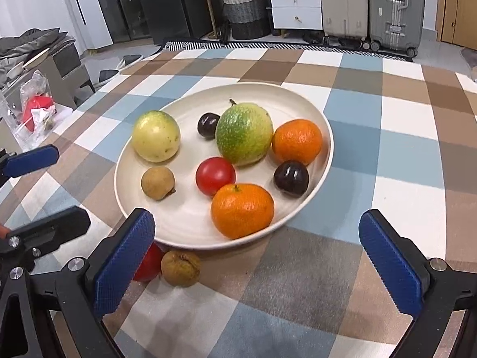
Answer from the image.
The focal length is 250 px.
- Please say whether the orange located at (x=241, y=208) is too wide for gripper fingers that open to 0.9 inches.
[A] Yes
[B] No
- A
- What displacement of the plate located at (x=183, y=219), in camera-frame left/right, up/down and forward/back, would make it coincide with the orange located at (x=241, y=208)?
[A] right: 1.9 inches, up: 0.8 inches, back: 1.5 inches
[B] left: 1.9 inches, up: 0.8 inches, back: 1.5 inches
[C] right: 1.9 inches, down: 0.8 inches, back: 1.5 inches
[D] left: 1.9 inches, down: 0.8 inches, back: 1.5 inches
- A
